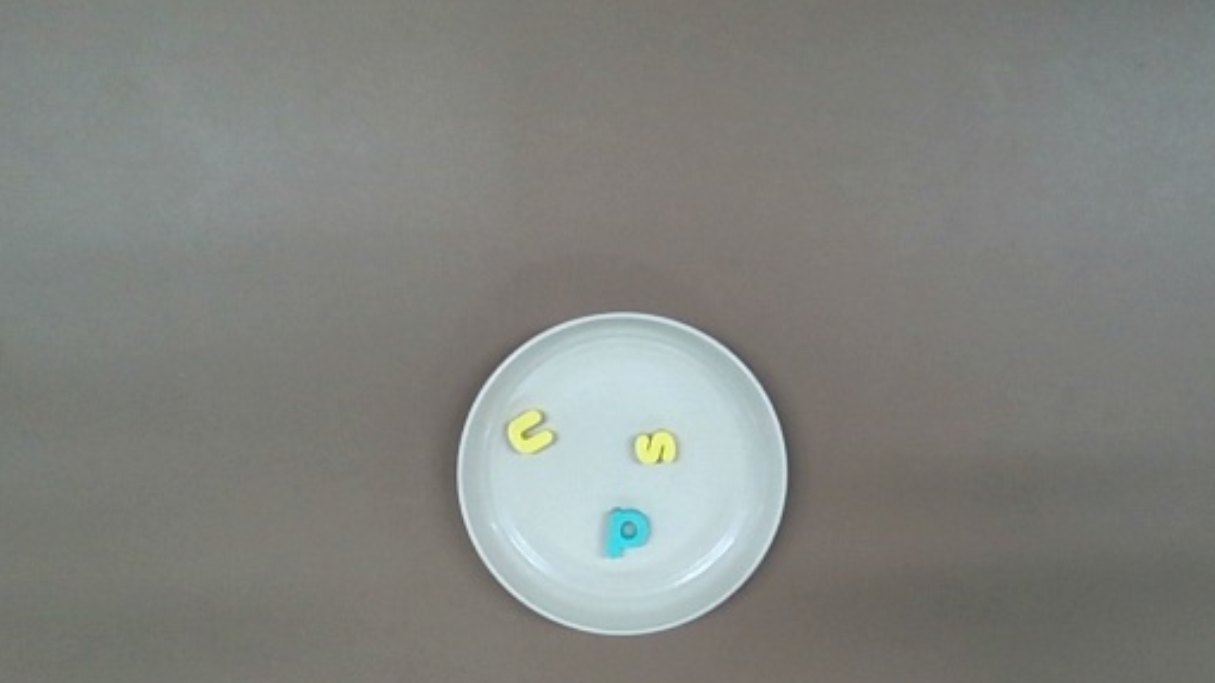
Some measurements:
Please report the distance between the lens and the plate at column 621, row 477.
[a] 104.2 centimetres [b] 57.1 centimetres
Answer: [b]
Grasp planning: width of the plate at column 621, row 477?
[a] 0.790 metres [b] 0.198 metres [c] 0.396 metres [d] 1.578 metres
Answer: [b]
